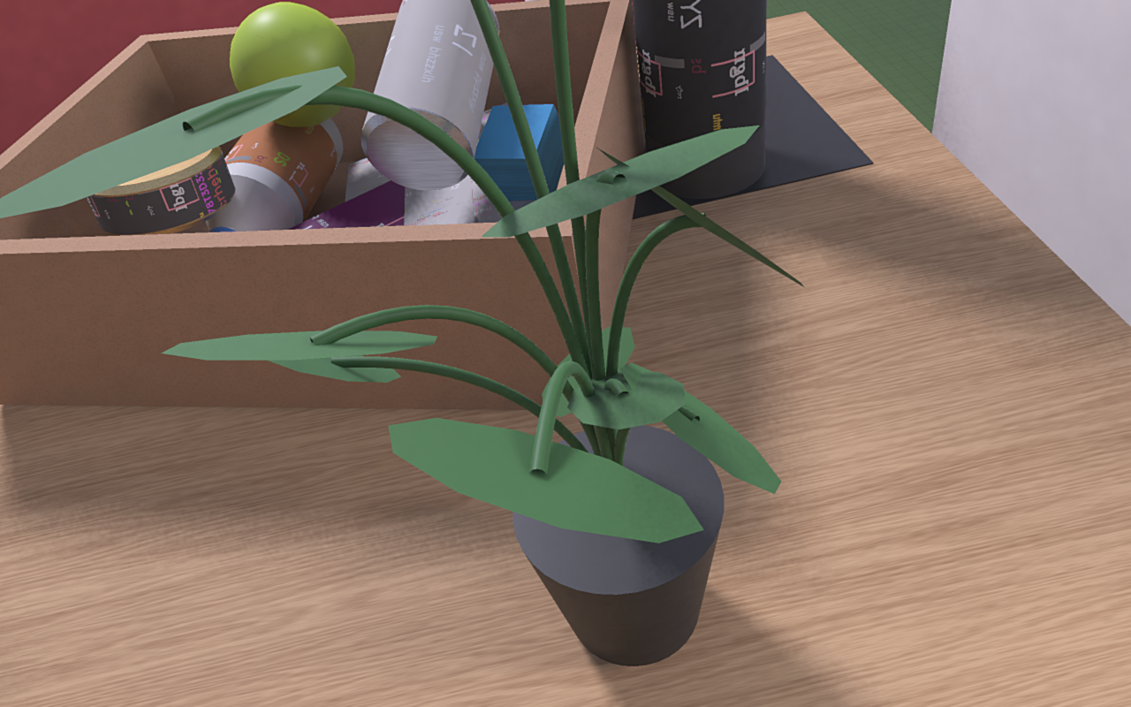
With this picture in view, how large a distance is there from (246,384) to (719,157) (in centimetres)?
34.9

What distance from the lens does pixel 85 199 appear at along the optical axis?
639mm

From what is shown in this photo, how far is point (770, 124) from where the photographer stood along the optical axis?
0.707 meters

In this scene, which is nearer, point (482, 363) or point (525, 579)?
point (525, 579)

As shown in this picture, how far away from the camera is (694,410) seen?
11.08 inches

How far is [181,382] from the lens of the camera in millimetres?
538

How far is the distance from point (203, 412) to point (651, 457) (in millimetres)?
316

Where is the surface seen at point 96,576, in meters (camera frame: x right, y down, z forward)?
(-0.246, 0.117, 0.465)

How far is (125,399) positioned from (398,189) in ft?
0.744

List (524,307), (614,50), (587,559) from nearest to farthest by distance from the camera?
1. (587,559)
2. (524,307)
3. (614,50)

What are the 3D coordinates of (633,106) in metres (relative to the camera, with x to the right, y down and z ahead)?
(0.050, -0.181, 0.648)

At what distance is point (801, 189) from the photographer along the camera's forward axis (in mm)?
636

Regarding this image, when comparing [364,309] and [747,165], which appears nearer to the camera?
[364,309]

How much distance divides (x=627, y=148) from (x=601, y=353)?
1.156 feet

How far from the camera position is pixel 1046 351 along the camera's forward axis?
1.596 ft

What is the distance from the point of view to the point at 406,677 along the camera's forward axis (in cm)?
39.6

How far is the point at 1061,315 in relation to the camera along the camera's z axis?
505 mm
